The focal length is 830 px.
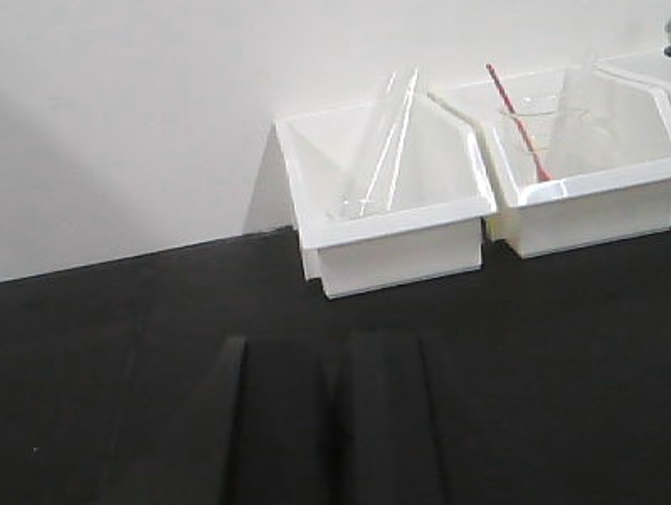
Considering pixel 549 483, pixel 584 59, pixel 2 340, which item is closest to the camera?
pixel 549 483

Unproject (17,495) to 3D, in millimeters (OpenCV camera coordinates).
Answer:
(-180, 137, 487)

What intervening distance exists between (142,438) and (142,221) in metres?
0.356

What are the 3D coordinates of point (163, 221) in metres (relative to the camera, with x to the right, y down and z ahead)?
(-0.173, -0.032, 0.843)

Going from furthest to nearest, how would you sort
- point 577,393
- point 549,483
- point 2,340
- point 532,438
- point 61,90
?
point 61,90 → point 2,340 → point 577,393 → point 532,438 → point 549,483

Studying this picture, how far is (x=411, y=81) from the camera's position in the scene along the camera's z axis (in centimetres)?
83.1

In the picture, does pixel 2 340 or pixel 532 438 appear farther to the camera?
pixel 2 340

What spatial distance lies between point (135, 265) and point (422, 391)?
0.749 m

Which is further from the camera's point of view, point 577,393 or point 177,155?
point 177,155

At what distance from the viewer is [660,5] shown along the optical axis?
0.854 metres

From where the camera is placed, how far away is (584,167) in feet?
2.611

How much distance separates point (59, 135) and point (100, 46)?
96mm

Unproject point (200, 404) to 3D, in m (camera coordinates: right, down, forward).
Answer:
(-0.016, 0.018, 0.101)

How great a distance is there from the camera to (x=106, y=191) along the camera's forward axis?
0.825 m

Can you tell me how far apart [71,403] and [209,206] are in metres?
0.308

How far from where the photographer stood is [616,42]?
2.808ft

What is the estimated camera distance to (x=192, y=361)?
60.9 centimetres

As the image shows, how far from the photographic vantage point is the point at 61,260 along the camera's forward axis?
84.2cm

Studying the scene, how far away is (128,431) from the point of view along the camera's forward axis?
20.97 inches

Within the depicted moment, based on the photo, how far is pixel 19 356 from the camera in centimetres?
66.5

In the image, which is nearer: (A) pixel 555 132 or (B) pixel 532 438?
(B) pixel 532 438

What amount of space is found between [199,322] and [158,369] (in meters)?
0.073

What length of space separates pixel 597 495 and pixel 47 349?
440 mm
